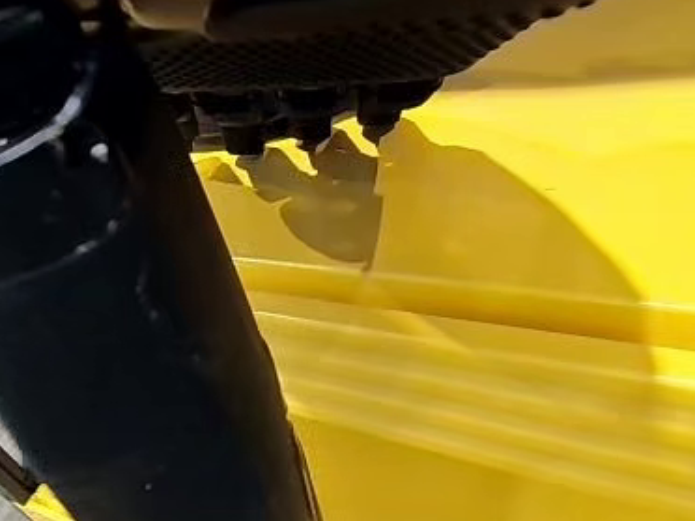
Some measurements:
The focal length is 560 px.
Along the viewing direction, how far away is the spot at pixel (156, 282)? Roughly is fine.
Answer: 0.06 m.
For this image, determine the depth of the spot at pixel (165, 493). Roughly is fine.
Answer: 0.07 m.
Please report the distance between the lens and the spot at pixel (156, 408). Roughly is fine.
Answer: 0.06 m.
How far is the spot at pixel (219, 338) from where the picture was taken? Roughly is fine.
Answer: 0.07 m.
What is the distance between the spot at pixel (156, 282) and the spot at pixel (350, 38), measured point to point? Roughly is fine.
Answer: 0.03 m.
